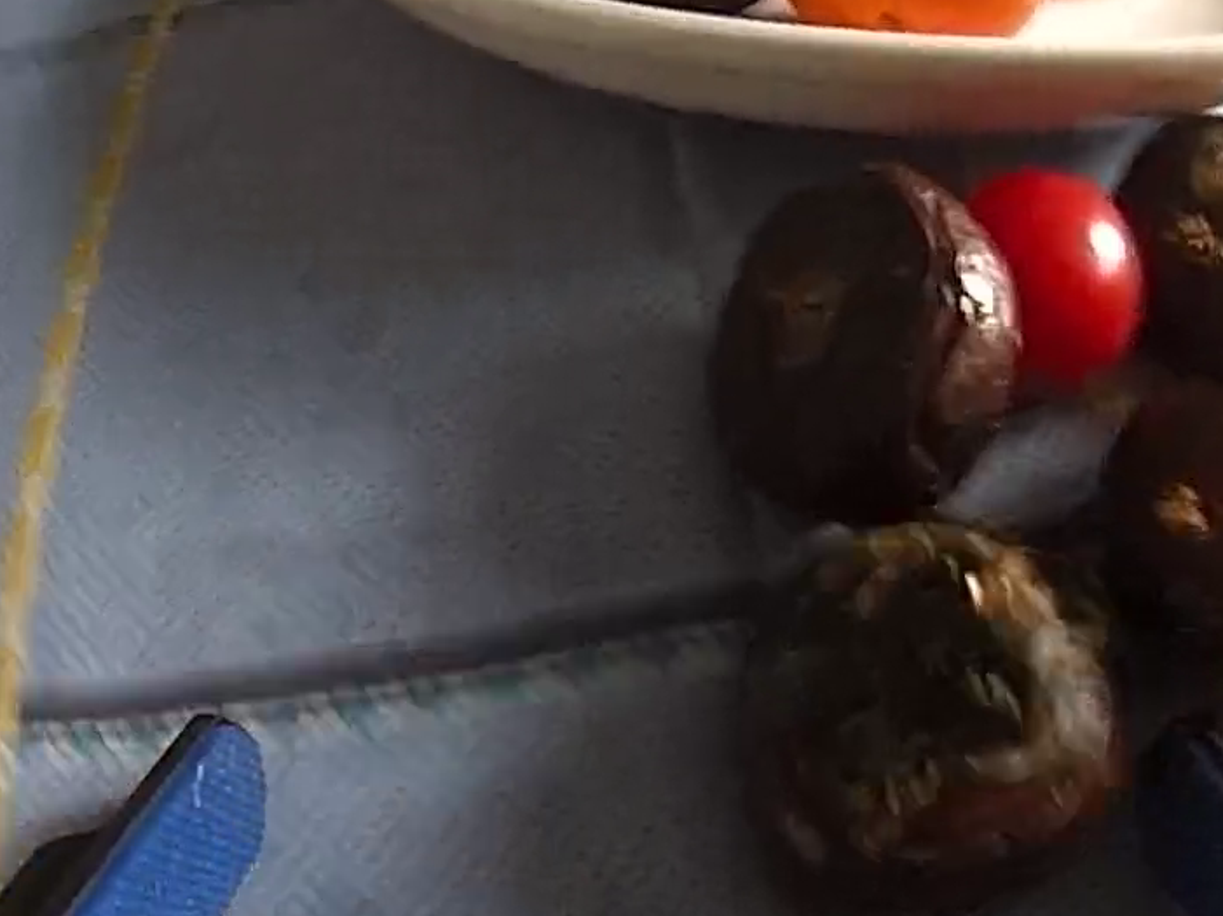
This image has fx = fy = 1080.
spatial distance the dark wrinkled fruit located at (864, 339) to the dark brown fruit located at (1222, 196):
6.5 cm
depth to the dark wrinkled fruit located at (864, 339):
11.7 cm
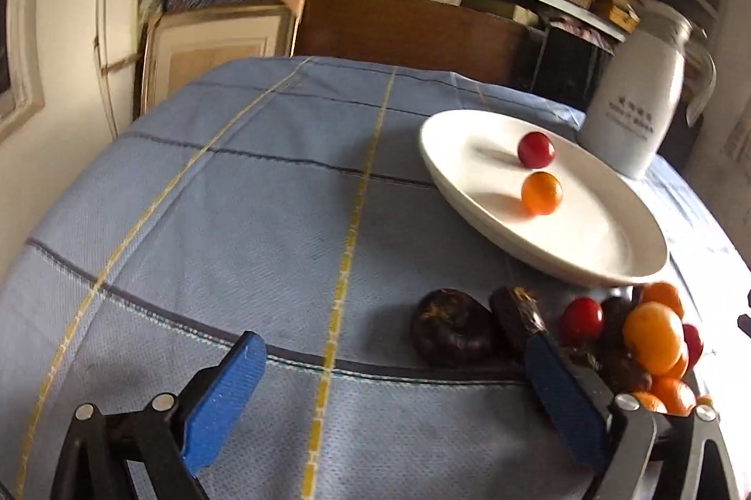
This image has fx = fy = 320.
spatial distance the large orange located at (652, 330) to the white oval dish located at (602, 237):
15.0 cm
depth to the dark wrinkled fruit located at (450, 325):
15.2 cm
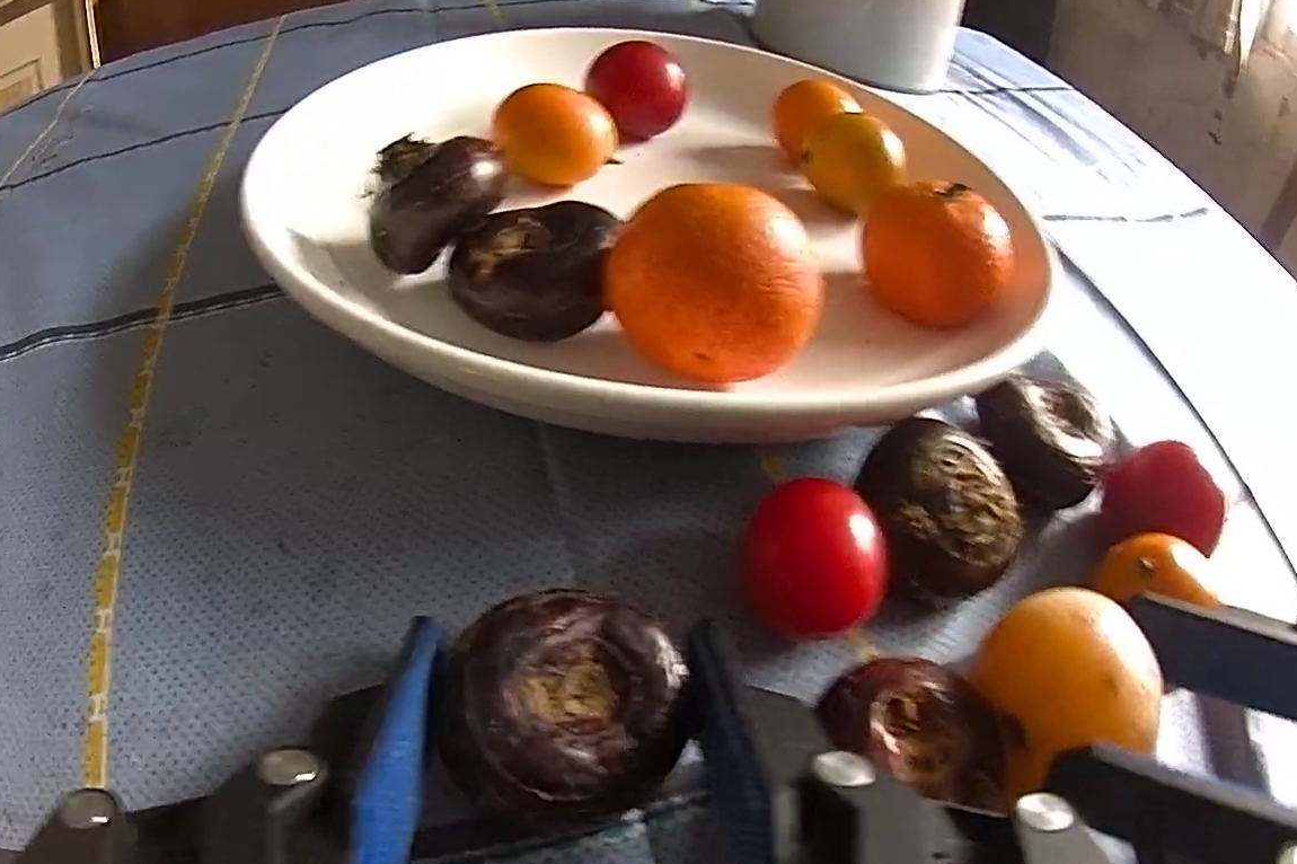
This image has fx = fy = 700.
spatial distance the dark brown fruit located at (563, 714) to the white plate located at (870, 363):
12.3 cm
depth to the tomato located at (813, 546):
11.8 cm
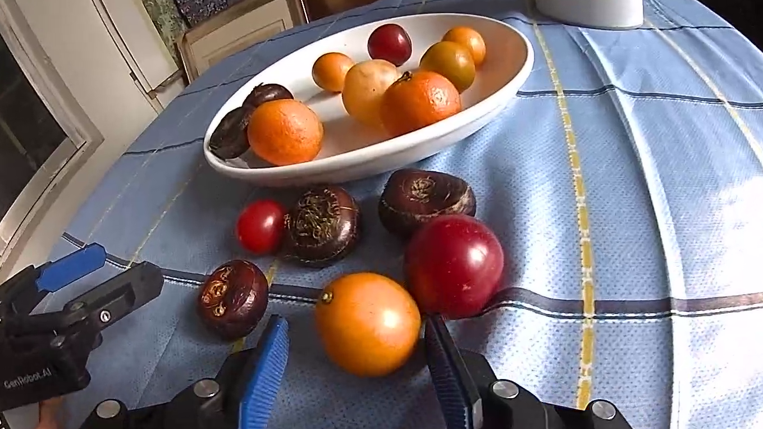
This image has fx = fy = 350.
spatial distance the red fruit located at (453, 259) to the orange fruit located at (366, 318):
3.5 cm
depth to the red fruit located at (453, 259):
11.3 cm
